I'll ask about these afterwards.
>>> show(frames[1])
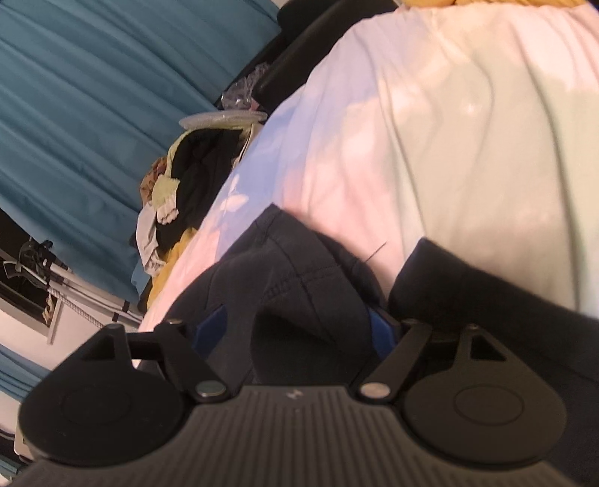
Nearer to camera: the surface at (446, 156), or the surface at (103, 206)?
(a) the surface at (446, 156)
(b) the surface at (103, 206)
(a) the surface at (446, 156)
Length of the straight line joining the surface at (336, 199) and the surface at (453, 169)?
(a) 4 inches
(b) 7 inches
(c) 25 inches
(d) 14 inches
(a) 4 inches
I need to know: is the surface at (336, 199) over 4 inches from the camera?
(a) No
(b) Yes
(b) Yes
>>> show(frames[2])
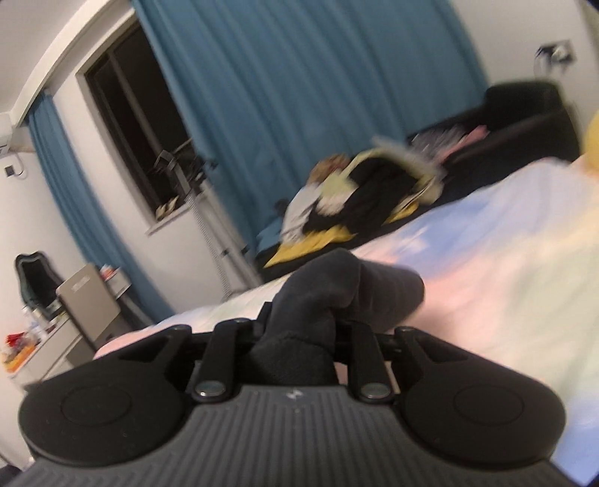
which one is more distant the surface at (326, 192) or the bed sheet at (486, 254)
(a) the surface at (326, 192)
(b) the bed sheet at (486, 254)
(a) the surface at (326, 192)
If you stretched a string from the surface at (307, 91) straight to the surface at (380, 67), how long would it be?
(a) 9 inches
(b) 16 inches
(b) 16 inches
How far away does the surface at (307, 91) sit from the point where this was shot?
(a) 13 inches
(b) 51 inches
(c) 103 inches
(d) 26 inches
(b) 51 inches
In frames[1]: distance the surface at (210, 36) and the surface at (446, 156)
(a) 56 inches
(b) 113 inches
(a) 56 inches
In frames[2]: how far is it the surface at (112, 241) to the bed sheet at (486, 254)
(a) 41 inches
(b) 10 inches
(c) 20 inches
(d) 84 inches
(d) 84 inches
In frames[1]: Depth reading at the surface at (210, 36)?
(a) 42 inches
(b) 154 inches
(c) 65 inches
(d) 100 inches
(a) 42 inches
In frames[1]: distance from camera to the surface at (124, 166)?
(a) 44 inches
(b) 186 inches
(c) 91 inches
(a) 44 inches
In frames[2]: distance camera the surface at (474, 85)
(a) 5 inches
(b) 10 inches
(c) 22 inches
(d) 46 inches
(d) 46 inches
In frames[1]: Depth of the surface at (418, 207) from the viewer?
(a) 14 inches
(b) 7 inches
(b) 7 inches
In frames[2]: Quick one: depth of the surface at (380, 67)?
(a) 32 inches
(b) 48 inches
(b) 48 inches
